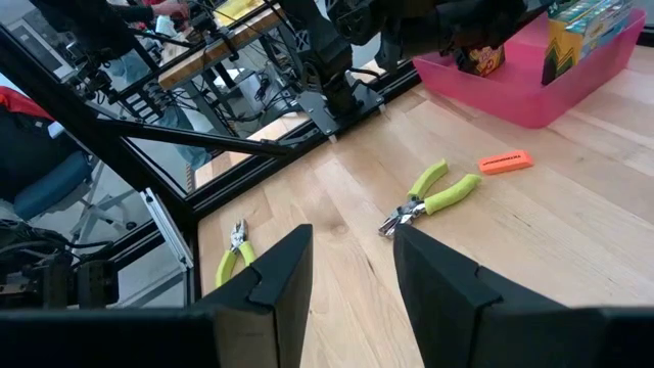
[request] Looking at the image, does the pliers near 421,204 sit to the right of the end effector?
[reply] yes
[request] Tell me how far into the scene the orange eraser sits, measured from the camera.
[reply] 397 millimetres
[request] Does the orange eraser appear on the right-hand side relative to the gripper?
[reply] yes
[request] If the end effector travels 500 millimetres straight along where it's pointed, does it stop short of the pliers near 421,204?
[reply] no
